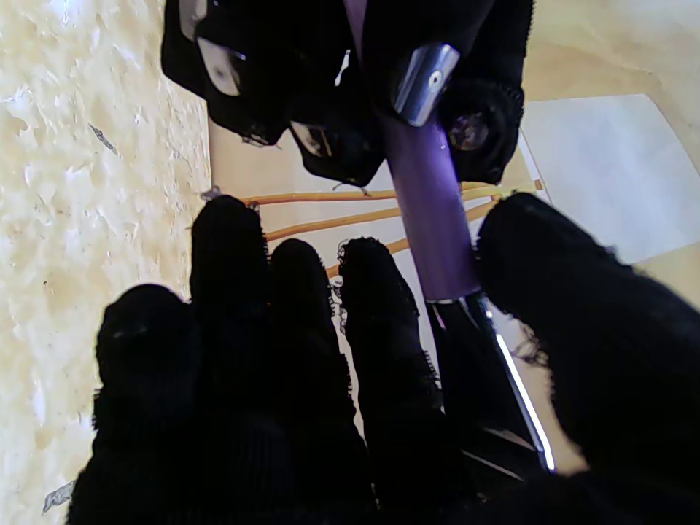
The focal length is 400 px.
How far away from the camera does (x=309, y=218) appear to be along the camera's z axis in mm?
500

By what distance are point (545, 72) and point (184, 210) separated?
475mm

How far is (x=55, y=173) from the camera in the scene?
0.778 feet

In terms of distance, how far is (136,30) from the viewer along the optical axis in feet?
1.192

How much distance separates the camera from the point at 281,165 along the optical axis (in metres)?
0.529

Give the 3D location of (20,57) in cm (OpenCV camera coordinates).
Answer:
(-18.6, -11.5, 21.9)

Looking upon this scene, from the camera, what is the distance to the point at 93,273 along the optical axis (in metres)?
0.262

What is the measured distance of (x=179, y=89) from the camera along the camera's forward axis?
0.453 m

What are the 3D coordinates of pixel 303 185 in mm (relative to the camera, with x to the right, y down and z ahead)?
(-60, -100, 515)

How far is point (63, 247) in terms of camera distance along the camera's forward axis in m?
0.237

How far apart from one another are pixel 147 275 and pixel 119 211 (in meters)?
0.059

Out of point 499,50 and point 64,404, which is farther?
point 64,404

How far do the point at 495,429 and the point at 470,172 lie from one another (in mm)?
68

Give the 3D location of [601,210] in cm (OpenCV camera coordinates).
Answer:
(28.2, -5.8, 44.4)

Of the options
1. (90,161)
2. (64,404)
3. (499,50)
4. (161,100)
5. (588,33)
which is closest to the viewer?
(499,50)

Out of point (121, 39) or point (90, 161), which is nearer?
point (90, 161)

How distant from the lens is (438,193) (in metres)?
0.091

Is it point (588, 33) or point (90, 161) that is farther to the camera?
point (588, 33)

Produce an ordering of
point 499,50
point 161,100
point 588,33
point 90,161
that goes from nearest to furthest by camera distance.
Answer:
1. point 499,50
2. point 90,161
3. point 161,100
4. point 588,33

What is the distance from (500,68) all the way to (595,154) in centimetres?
43.1

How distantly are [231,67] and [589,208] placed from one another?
46.5 cm

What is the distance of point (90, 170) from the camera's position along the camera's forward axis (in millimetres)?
273
